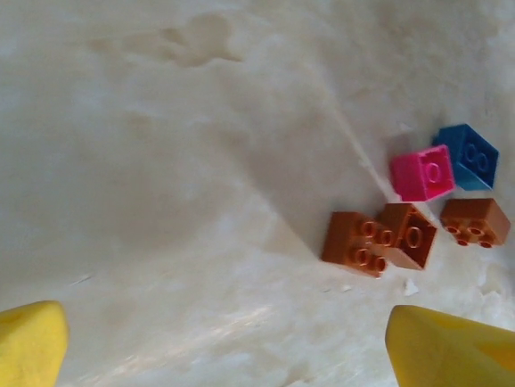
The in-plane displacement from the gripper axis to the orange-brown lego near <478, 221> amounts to 17.6cm to the right and 5.2cm down.
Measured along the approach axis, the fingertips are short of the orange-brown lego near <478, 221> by 14.2cm.
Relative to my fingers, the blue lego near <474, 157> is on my right.
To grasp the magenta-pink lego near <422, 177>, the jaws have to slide right.
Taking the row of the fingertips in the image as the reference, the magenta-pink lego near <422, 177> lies above it.
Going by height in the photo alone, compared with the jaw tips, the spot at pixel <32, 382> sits lower.
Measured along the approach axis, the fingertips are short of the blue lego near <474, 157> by 17.2cm.
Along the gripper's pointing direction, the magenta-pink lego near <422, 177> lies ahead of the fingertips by 13.6cm.
